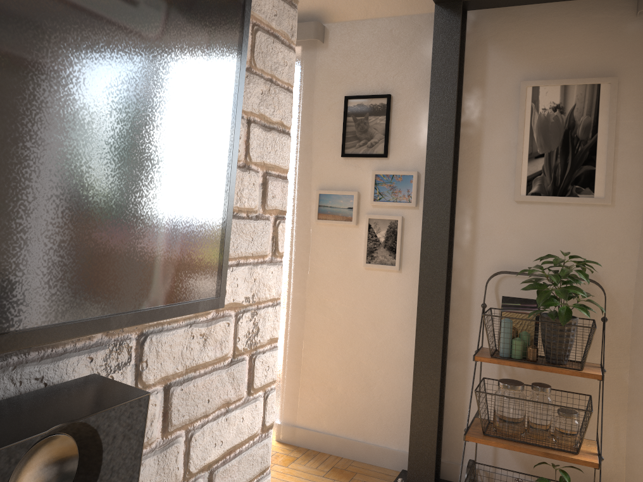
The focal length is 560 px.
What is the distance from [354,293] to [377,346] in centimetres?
30

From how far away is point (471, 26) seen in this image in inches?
109

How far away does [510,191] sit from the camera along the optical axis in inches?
106

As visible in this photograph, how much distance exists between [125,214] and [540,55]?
260 centimetres

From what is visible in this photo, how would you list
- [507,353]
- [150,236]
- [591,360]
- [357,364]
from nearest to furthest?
[150,236]
[507,353]
[591,360]
[357,364]

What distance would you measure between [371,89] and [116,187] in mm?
2646

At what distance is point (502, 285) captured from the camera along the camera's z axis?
2728mm

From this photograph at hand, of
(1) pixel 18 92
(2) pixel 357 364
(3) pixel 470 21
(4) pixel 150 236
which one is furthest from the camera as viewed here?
(2) pixel 357 364

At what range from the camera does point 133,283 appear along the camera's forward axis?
1.75 feet

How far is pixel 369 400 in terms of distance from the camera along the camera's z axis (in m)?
3.02

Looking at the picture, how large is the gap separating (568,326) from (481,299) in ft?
1.68

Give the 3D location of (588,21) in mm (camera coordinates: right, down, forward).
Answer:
(1236, -1016, 2550)

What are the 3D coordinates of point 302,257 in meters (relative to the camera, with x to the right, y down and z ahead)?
(-0.10, 0.09, 3.12)

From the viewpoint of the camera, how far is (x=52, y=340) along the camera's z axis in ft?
1.50

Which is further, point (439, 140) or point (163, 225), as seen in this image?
point (439, 140)

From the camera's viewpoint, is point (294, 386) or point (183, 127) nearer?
point (183, 127)

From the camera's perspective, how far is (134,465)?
0.53 meters

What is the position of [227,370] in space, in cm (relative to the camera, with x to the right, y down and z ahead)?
(-14, 19, 82)

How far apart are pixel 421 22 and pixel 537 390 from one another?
187cm

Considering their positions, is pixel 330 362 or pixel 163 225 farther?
pixel 330 362

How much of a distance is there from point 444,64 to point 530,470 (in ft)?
6.45

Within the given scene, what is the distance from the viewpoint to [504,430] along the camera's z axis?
7.61 feet

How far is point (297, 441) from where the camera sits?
3178 millimetres
